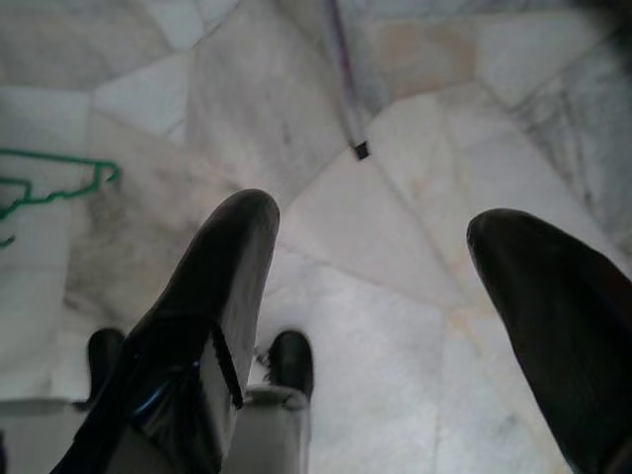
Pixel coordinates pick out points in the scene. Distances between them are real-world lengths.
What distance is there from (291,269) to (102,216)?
1.061ft

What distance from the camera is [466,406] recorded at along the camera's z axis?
0.637 m

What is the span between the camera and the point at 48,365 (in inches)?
24.86

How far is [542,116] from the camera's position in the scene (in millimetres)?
687

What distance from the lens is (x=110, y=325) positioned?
638 mm

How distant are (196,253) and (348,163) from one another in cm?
60.9

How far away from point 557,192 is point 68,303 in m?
0.826

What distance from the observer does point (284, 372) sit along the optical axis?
60.6 cm

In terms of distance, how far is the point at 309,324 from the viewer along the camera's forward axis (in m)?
0.643

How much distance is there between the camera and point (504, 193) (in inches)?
26.32

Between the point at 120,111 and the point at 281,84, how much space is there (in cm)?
27.5

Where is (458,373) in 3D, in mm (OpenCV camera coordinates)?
(223, 227, 640)

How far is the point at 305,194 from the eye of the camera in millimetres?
660

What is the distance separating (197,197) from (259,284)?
1.992 feet

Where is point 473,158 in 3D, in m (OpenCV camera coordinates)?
(0.259, -0.124, 0.672)

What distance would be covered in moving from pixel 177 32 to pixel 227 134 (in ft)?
0.661

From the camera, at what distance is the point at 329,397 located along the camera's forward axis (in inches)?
24.99

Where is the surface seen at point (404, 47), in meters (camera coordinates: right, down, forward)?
(0.145, -0.314, 0.680)
